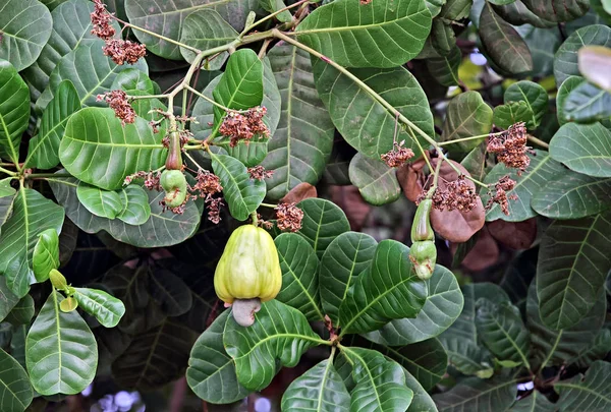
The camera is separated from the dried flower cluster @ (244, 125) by 121 cm.
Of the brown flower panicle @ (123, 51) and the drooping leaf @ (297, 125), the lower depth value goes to the brown flower panicle.
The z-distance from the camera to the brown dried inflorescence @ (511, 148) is 130 cm.
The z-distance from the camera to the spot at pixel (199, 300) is 169 cm.
